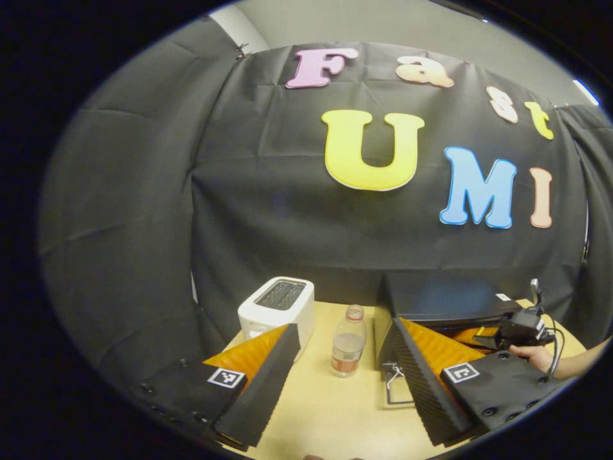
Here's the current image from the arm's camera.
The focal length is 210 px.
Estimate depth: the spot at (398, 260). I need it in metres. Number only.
0.627
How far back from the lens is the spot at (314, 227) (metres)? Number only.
0.673
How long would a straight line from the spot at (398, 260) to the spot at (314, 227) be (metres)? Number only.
0.312
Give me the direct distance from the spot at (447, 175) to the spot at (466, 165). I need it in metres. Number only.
0.097
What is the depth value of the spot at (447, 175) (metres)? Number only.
0.546
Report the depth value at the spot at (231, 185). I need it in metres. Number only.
0.701
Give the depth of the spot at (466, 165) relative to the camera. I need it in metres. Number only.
0.518
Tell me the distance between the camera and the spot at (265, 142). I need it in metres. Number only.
0.664
